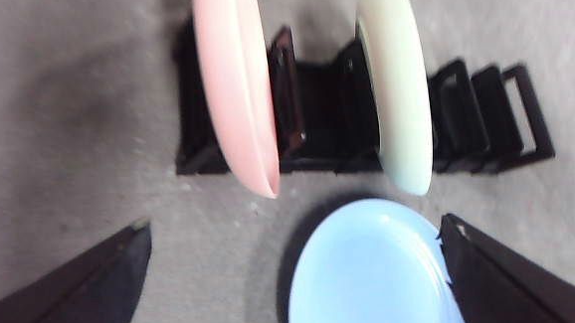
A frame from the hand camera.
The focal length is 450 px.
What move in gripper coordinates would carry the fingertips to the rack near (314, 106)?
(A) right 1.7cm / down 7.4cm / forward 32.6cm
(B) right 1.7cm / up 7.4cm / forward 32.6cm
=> A
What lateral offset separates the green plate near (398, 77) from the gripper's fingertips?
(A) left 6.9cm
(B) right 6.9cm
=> B
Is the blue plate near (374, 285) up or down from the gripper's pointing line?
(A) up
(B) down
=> B
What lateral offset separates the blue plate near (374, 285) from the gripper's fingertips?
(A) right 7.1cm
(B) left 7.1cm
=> A
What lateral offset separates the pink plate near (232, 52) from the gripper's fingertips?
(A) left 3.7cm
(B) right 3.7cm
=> A
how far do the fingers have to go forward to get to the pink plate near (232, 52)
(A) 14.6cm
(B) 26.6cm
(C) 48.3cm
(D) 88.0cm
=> A
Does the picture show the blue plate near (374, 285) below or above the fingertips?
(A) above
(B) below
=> B
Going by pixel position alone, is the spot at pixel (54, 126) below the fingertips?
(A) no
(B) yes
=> A
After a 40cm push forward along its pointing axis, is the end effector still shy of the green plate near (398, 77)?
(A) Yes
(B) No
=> B
